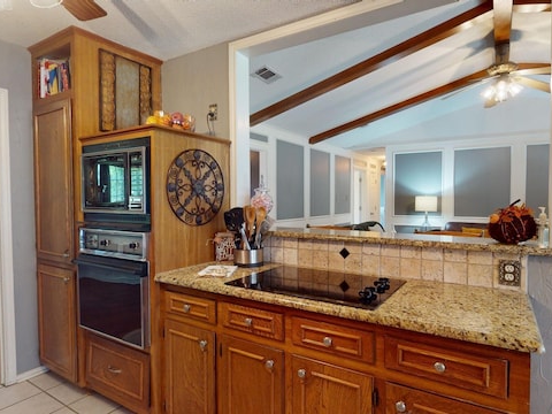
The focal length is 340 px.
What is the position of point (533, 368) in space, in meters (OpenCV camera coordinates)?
(1.14, 0.72, 1.46)

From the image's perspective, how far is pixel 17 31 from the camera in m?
2.26

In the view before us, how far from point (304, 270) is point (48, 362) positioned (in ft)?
6.46

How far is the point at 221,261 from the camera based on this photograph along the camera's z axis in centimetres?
219

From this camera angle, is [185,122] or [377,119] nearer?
[185,122]

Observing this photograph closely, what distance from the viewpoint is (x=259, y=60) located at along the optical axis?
3.16m

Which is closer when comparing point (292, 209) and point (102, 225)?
point (102, 225)

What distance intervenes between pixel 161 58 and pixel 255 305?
207cm

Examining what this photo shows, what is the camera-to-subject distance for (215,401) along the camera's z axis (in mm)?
1688

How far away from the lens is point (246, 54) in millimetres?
2351

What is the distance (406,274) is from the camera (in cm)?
171

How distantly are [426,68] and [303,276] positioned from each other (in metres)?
3.59

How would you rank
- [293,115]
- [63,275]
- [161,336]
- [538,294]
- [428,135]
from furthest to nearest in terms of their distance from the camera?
[428,135]
[293,115]
[63,275]
[161,336]
[538,294]

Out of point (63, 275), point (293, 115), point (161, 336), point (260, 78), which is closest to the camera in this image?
point (161, 336)

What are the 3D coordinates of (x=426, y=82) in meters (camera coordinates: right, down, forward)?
(2.10, -1.74, 4.64)

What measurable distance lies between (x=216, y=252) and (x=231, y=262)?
0.40 ft

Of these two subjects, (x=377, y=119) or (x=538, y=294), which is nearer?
(x=538, y=294)

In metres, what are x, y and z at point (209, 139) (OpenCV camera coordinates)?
(-0.42, -0.43, 2.18)

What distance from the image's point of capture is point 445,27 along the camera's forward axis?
2.96m

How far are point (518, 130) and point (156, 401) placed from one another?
264 inches

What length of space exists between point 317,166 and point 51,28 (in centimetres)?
511

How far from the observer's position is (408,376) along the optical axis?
1.18m

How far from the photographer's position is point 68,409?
213 cm
